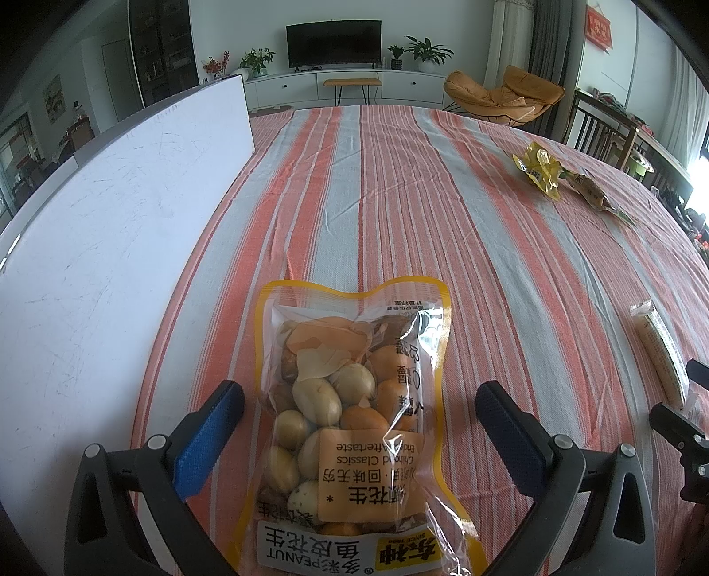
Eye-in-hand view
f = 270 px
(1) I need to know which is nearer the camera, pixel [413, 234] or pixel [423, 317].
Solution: Pixel [423, 317] is closer.
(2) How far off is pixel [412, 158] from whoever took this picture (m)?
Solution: Looks like 0.26 m.
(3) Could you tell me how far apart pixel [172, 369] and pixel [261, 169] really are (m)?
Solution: Best guess: 0.22 m.
